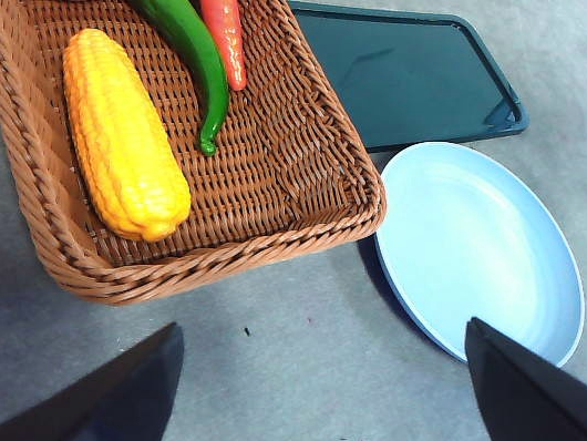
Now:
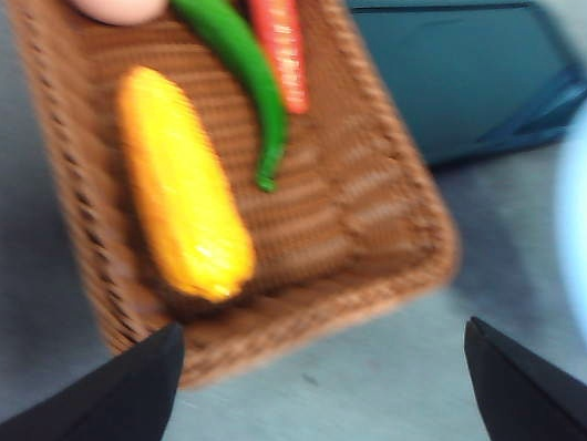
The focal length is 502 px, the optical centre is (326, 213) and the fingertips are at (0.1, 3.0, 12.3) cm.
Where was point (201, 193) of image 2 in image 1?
[144, 136]
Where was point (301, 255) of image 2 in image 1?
[243, 215]
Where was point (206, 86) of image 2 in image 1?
[151, 60]
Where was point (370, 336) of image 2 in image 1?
[308, 293]
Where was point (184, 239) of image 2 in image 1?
[124, 177]
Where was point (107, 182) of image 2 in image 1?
[50, 132]
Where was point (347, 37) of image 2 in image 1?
[285, 19]
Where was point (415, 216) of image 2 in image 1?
[348, 176]
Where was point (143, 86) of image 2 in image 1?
[88, 41]
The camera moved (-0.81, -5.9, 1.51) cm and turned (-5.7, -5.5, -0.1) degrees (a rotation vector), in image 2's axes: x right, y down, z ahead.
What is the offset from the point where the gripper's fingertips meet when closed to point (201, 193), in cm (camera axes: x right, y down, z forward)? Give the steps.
In image 1: (144, 136)
Lens distortion: small
Without the rotation = (144, 136) rotated by (5.7, 5.5, 0.1) degrees = (194, 87)
Disparity in y = 87 - 193 = -106 px
Pixels from centre = 87 - 213 = -126 px
Depth = (focal length × move down - pixels from centre × move ahead) / disparity = (502 × (-5.9) - (-126) × 1.51) / (-106) = (-2961.8 - (-190.26)) / (-106) = -2771.54 / (-106) = 26.1 cm
Right of the camera = (x - centre x) × depth / focal length = (201 - 326) × 26.1 / 502 = -6.5 cm
Down from the camera = (y - centre y) × depth / focal length = (193 - 213) × 26.1 / 502 = -1.0 cm
Offset = (right, down, depth) - fingertips = (-6.5, -1.0, 26.1) - (0.1, 3.0, 12.3) = (-6.6, -4.0, 13.8) cm
Would closing now pinch that exact spot? no
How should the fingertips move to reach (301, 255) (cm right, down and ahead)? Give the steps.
In image 1: (243, 215)
Lens distortion: small
Without the rotation = (243, 215) rotated by (5.7, 5.5, 0.1) degrees = (292, 165)
Disparity in y = 165 - 255 = -90 px
Pixels from centre = 165 - 213 = -48 px
Depth = (focal length × move down - pixels from centre × move ahead) / disparity = (502 × (-5.9) - (-48) × 1.51) / (-90) = (-2961.8 - (-72.48)) / (-90) = -2889.32 / (-90) = 32.1 cm
Right of the camera = (x - centre x) × depth / focal length = (301 - 326) × 32.1 / 502 = -1.6 cm
Down from the camera = (y - centre y) × depth / focal length = (255 - 213) × 32.1 / 502 = 2.7 cm
Offset = (right, down, depth) - fingertips = (-1.6, 2.7, 32.1) - (0.1, 3.0, 12.3) = (-1.7, -0.3, 19.8) cm
Would closing now pinch that exact spot? no
